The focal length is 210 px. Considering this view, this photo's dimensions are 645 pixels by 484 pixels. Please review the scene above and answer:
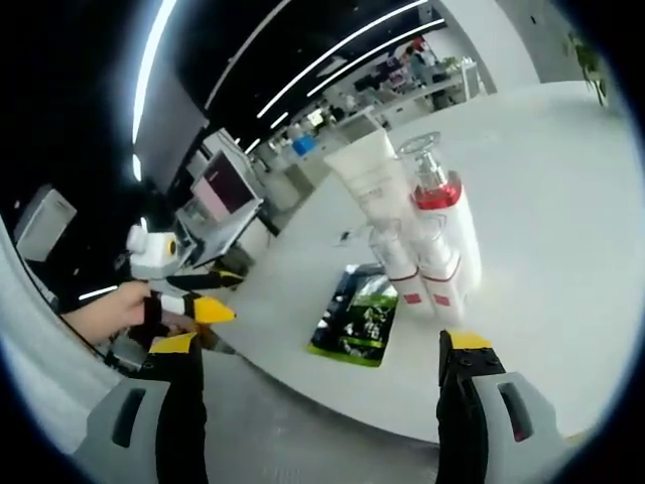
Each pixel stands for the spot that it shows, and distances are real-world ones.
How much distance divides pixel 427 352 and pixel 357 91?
15.769 feet

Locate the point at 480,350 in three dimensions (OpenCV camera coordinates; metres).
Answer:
(0.065, 0.044, 0.060)

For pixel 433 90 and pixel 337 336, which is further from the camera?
pixel 433 90

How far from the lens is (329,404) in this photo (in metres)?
0.188

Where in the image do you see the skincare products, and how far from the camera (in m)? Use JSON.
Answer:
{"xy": [423, 242], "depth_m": 0.132}

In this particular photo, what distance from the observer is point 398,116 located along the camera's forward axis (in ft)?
6.488

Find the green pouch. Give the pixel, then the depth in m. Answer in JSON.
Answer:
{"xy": [359, 314], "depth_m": 0.268}

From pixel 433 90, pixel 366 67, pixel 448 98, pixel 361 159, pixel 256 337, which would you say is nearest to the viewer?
pixel 361 159

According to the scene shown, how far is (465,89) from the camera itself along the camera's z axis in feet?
3.383

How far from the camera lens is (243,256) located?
184.9cm

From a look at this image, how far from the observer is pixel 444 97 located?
7.578ft

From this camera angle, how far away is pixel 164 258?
0.793ft

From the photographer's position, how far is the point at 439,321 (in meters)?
0.189

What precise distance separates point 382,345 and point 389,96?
4.260 metres

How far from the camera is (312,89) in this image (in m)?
3.792

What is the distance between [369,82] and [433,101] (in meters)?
1.718

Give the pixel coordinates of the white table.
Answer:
(563, 203)

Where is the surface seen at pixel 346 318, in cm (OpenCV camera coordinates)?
(3.6, 10.3, 27.7)

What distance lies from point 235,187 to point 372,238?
68.3 centimetres

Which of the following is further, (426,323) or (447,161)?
(447,161)
